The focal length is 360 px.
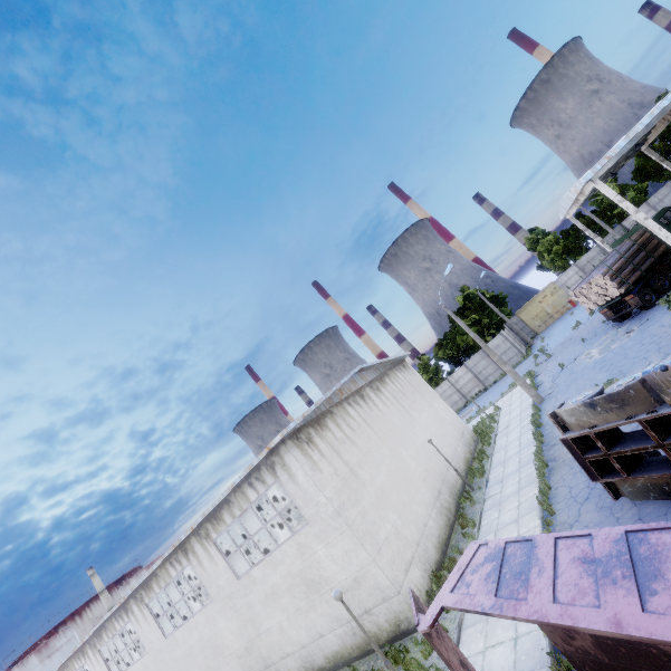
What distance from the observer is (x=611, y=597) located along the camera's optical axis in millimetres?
3953

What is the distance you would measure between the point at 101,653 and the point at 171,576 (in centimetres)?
1161

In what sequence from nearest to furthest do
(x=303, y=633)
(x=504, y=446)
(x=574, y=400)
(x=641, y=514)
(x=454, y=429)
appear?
1. (x=641, y=514)
2. (x=574, y=400)
3. (x=303, y=633)
4. (x=504, y=446)
5. (x=454, y=429)

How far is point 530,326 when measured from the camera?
152 feet

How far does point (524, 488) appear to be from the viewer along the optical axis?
15015 mm

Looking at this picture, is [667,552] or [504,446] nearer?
[667,552]

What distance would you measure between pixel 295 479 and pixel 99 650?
22.3m

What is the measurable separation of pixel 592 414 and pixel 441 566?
29.5 ft

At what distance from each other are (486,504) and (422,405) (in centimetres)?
842

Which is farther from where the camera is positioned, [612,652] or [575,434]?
[575,434]

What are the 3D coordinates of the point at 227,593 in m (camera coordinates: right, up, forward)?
(-5.00, -11.95, 16.77)

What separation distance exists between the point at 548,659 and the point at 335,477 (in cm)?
826

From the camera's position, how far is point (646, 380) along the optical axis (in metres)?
7.96

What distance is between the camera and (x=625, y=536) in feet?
14.7

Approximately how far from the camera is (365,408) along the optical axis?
64.3 feet

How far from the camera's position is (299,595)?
14.7 metres

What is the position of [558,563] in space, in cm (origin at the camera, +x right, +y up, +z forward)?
(313, -320, 503)

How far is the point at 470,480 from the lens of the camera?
1994 cm

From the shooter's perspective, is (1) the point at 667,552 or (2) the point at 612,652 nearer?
(1) the point at 667,552

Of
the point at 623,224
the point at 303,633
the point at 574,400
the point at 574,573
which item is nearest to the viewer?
the point at 574,573

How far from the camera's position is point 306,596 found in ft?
47.6

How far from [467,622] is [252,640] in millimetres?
10765

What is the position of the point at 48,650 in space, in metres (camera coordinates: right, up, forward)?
(-61.38, -67.49, 78.12)
